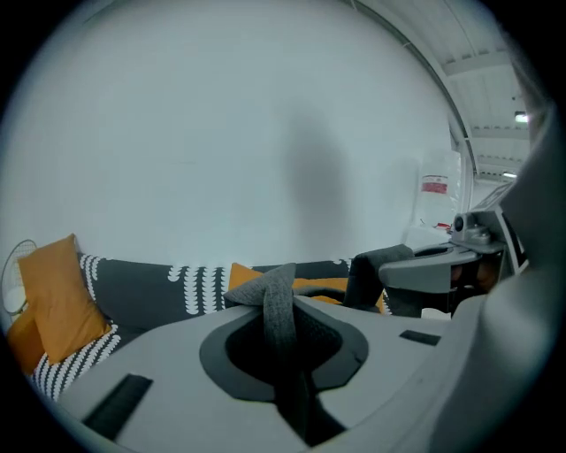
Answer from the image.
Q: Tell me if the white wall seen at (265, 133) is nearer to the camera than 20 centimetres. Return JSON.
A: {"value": false}
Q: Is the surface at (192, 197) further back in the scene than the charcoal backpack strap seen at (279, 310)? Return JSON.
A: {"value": true}
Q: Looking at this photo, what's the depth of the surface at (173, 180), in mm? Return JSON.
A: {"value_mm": 356}
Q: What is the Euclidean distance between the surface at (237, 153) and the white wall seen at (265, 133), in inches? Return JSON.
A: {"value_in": 4.7}
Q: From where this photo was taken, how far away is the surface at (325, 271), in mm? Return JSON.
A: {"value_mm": 538}
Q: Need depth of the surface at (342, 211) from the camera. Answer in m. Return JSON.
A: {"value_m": 0.544}
